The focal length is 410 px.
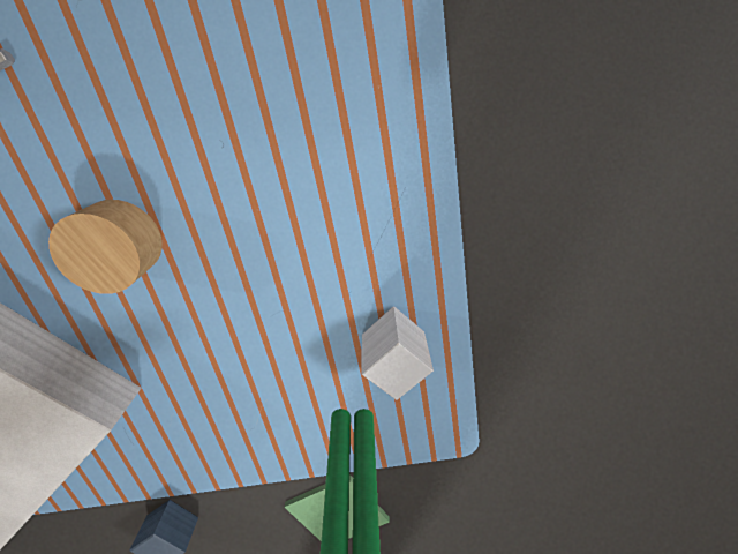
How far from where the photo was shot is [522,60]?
0.170 metres

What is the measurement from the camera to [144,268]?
189 mm

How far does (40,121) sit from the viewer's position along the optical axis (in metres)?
0.177

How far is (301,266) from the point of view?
208 millimetres

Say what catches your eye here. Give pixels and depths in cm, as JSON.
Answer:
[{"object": "block", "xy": [396, 353], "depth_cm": 19.0}, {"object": "cylinder", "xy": [105, 246], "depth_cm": 17.8}]

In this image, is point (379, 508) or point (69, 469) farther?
point (379, 508)

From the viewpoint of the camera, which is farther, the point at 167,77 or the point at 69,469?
the point at 69,469

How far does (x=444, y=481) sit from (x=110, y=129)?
11.01 inches

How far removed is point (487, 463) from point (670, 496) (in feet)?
0.454

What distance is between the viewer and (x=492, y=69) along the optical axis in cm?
17.1

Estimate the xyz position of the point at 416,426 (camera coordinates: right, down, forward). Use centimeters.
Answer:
(3.0, 9.3, 25.6)

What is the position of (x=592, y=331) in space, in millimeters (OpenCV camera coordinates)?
(124, 30, 228)

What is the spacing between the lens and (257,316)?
220 mm

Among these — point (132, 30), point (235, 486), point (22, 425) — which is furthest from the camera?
point (235, 486)

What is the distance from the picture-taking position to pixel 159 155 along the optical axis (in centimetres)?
18.4

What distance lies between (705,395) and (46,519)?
446mm

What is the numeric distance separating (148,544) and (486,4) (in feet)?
1.152

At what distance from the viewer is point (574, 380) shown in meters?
0.243
